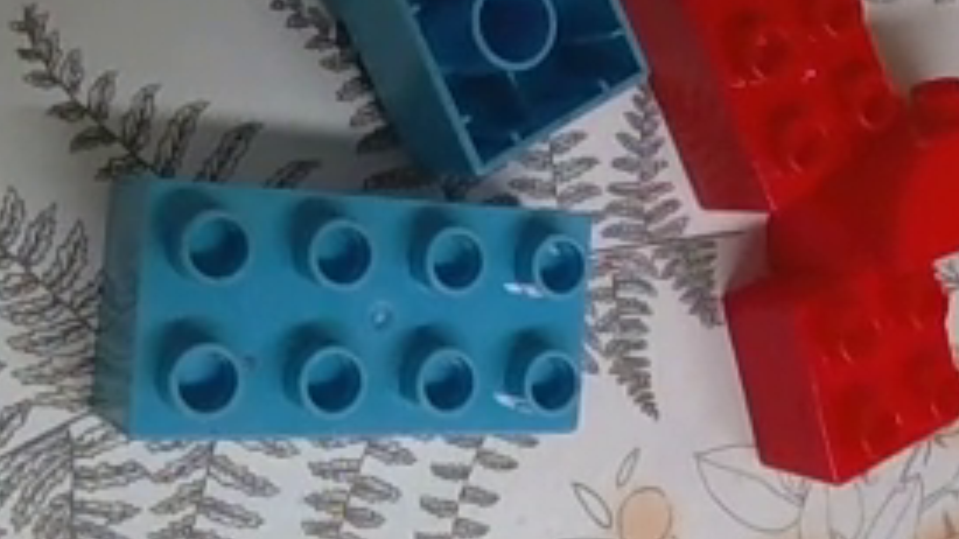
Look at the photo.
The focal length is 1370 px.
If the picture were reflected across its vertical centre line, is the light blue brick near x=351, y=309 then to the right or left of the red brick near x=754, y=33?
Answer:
Right
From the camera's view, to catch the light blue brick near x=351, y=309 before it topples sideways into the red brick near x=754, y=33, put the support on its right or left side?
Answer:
Right
